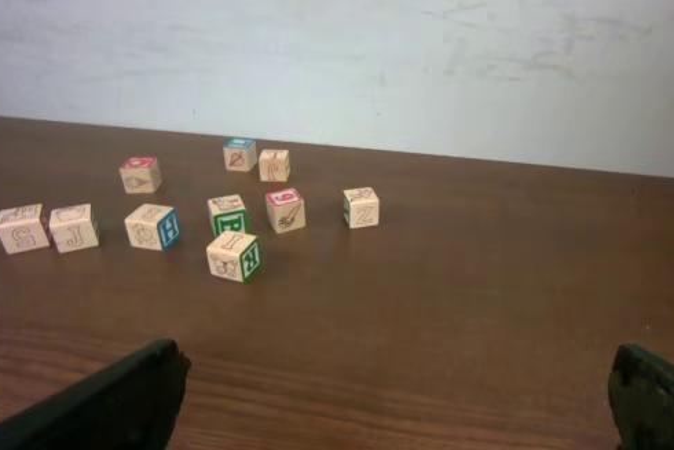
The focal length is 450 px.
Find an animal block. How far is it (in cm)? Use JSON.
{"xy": [284, 201], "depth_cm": 43.2}
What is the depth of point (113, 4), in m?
0.571
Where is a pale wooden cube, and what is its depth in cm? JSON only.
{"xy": [21, 222], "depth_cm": 38.2}
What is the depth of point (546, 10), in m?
0.523
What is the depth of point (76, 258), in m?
0.387
